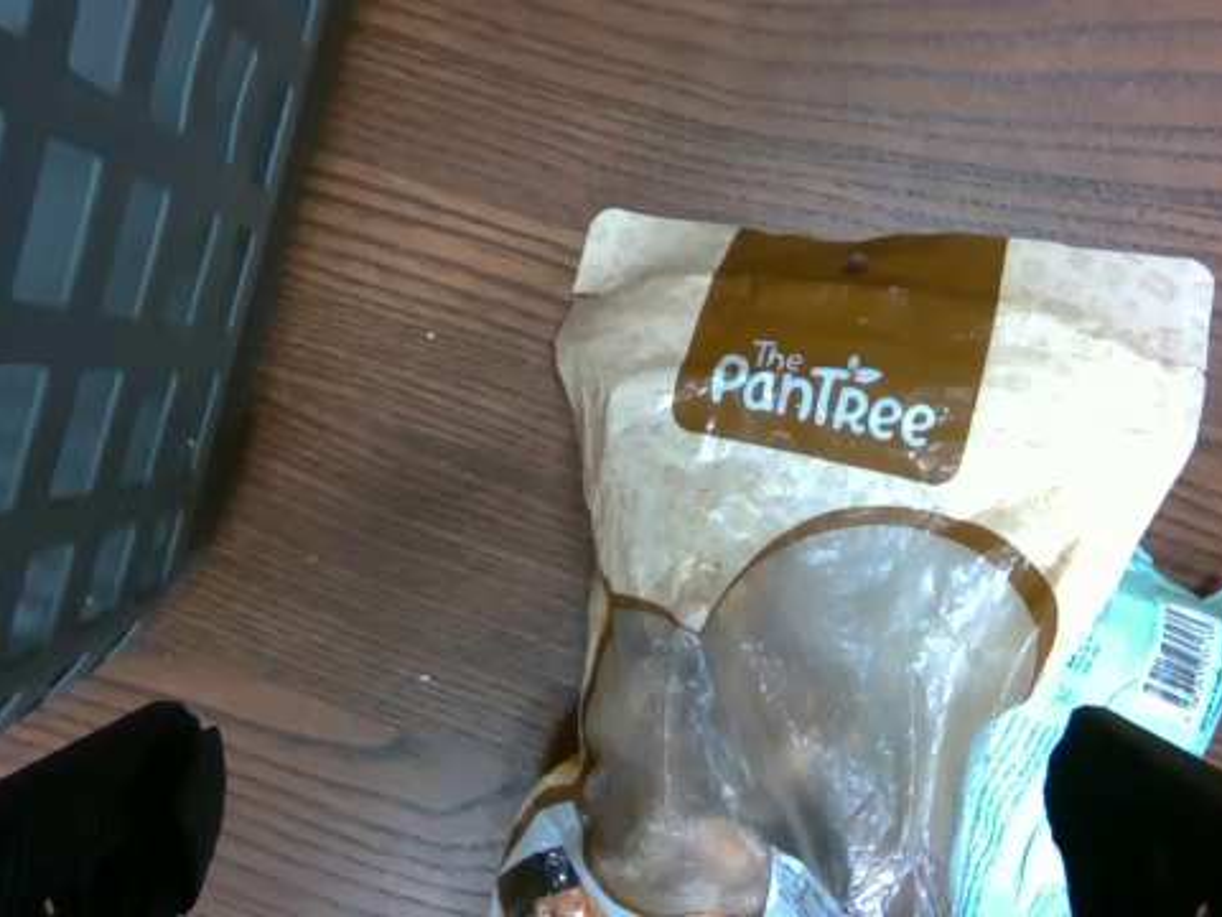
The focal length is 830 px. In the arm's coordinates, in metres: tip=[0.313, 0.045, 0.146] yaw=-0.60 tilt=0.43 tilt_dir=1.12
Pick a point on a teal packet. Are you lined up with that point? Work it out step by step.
Teal packet: at (1159, 663)
Where the gripper would land: (631, 584)
Offset right in the picture ≈ 0.138 m
Offset up in the picture ≈ -0.021 m
Picture right, in the arm's axes = (cos(yaw), sin(yaw)) = (cos(-0.60), sin(-0.60)) = (0.825, -0.565)
Picture up, in the arm's axes = (-sin(yaw), cos(yaw)) = (0.565, 0.825)
Move = offset right * picture right + offset up * picture up = 0.138 * (0.825, -0.565) + (-0.021) * (0.565, 0.825) = (0.102, -0.095) m
New position = tip + move = (0.313, 0.045) + (0.102, -0.095) = (0.415, -0.050) m
Distance to move = sqrt(0.102^2 + (-0.095)^2) = 0.139 m
Lined up (within 0.02 m)? 0.139 >= 0.02, so no
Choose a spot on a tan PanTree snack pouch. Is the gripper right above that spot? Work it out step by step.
Tan PanTree snack pouch: at (889, 411)
Where the gripper would land: (631, 584)
Offset right in the picture ≈ 0.060 m
Offset up in the picture ≈ 0.043 m
Picture right, in the arm's axes = (cos(yaw), sin(yaw)) = (cos(-0.60), sin(-0.60)) = (0.825, -0.565)
Picture up, in the arm's axes = (-sin(yaw), cos(yaw)) = (0.565, 0.825)
Move = offset right * picture right + offset up * picture up = 0.060 * (0.825, -0.565) + 0.043 * (0.565, 0.825) = (0.074, 0.002) m
New position = tip + move = (0.313, 0.045) + (0.074, 0.002) = (0.387, 0.047) m
Distance to move = sqrt(0.074^2 + 0.002^2) = 0.074 m
Lined up (within 0.02 m)? 0.074 >= 0.02, so no
